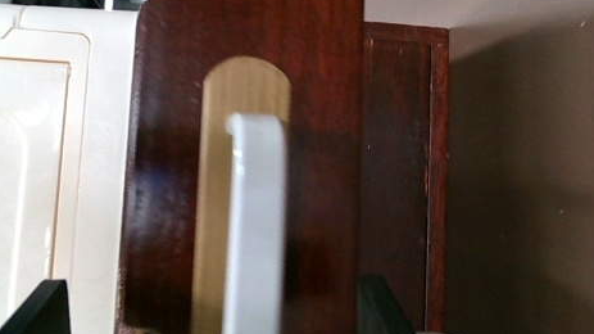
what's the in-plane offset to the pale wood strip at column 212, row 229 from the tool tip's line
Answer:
0.1 inches right / 0.5 inches up.
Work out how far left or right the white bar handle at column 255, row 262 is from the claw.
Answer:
0.6 inches right.
